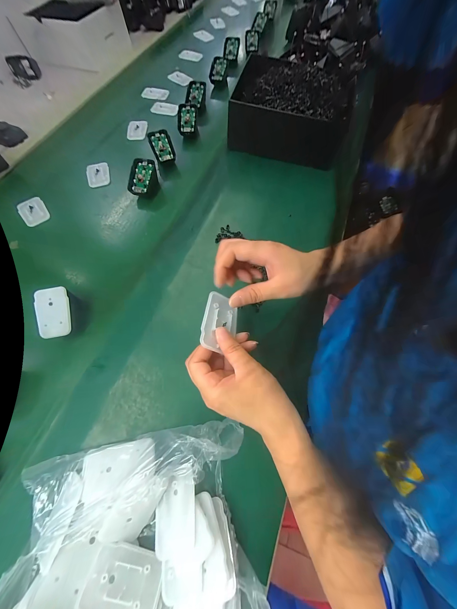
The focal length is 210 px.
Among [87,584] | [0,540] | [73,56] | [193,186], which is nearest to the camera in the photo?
[87,584]

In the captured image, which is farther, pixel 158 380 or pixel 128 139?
pixel 128 139

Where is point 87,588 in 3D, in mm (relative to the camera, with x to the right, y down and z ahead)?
(-124, 250, 183)

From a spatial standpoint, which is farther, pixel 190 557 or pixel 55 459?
pixel 55 459

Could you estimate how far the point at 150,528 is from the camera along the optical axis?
0.225 m

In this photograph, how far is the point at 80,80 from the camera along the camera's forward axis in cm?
61.8

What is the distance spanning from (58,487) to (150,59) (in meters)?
0.936

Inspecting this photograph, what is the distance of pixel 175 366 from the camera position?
0.296 meters

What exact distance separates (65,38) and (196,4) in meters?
0.492

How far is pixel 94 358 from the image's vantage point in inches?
11.49

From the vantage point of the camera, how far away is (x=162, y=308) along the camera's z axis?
0.331 m

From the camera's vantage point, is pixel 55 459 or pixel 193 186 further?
pixel 193 186

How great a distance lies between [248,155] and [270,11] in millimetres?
665

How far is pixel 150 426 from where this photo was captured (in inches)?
10.31

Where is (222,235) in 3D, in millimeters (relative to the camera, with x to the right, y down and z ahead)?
(-11, -124, 373)

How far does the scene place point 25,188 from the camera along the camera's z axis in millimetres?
473

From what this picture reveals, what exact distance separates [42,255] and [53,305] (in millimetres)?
430

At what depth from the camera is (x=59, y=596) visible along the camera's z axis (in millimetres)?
182

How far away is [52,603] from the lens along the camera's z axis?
7.03 inches

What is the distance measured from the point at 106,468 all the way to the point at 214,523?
125 mm

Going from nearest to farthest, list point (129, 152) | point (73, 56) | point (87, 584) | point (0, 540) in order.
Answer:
point (87, 584) → point (0, 540) → point (129, 152) → point (73, 56)

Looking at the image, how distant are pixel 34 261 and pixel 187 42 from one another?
80.4 centimetres

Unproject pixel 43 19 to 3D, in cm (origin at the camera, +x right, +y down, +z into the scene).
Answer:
(-44.7, -68.9, 50.2)
